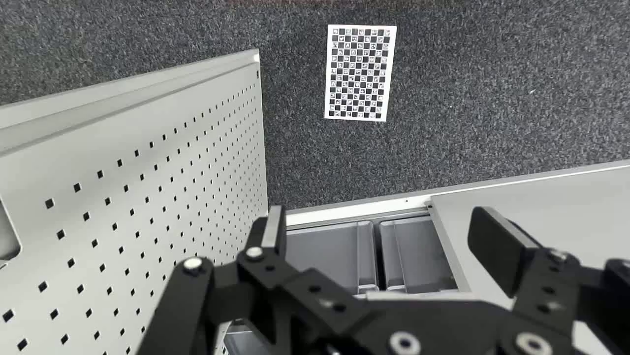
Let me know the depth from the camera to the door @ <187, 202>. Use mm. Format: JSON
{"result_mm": 655}

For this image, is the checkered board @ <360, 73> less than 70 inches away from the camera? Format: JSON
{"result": true}

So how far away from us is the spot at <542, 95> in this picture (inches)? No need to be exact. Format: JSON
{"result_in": 42}

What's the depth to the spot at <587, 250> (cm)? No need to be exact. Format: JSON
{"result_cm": 81}

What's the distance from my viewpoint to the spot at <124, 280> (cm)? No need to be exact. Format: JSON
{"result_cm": 48}

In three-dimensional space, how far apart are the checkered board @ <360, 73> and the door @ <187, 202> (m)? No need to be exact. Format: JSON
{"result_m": 0.73}

